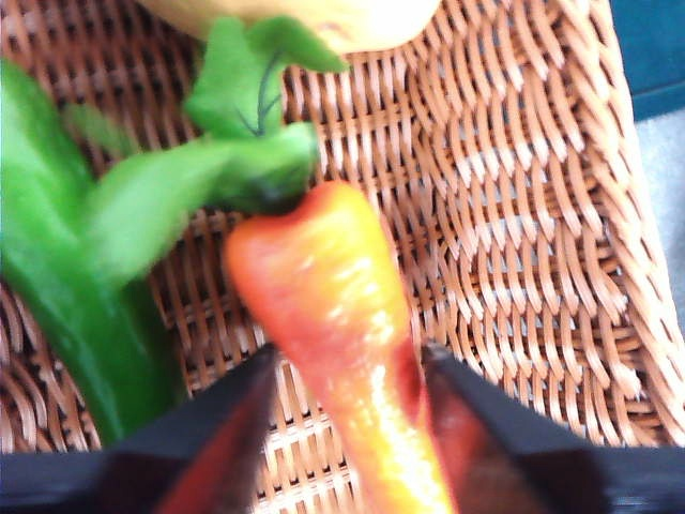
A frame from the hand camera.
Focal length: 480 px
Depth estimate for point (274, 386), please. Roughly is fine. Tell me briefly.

Roughly 10 centimetres.

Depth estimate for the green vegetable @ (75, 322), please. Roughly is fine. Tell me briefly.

Roughly 11 centimetres.

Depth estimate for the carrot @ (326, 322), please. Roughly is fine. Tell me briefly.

Roughly 11 centimetres.

